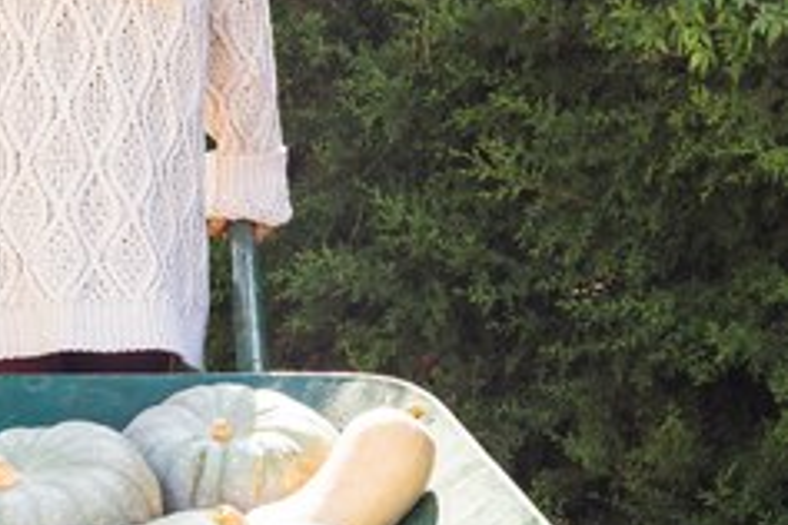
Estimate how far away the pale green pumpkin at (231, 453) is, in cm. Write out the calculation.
Opposite edges: (125, 432), (336, 433)
Real span: about 23.4 cm
Apparent span = sqrt((336 - 125)^2 + (433 - 432)^2) = 211 px
Focal length: about 2810 px
Depth = focal length * real span / apparent span = 2810 * 23.4 / 211 = 311.6 cm
